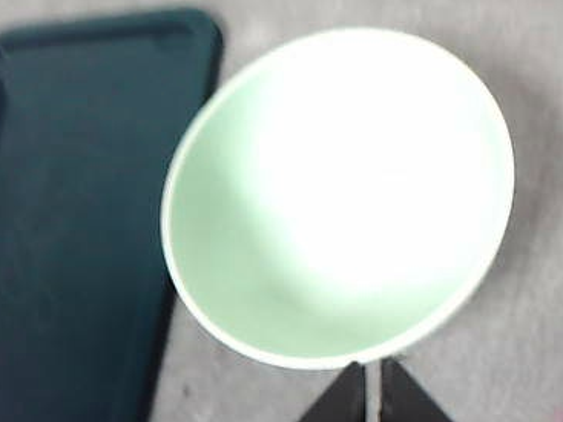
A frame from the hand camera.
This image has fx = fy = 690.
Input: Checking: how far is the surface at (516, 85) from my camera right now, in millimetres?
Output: about 303 mm
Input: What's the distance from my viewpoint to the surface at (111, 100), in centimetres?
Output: about 38.5 cm
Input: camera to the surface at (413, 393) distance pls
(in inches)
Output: about 4.2 in
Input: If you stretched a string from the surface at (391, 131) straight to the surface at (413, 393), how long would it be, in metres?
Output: about 0.217 m
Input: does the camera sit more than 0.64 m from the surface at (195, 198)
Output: no
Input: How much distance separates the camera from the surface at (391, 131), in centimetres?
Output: about 31.1 cm
